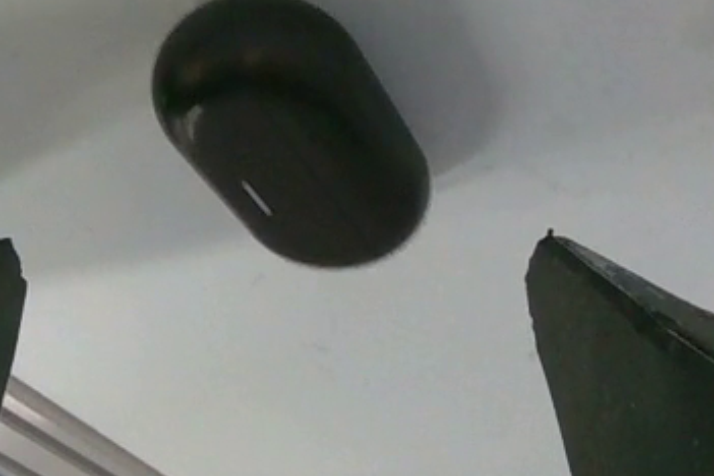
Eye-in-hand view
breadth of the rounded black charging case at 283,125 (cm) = 3.6
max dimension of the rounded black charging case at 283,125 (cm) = 6.0
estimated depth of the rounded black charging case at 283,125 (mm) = 152
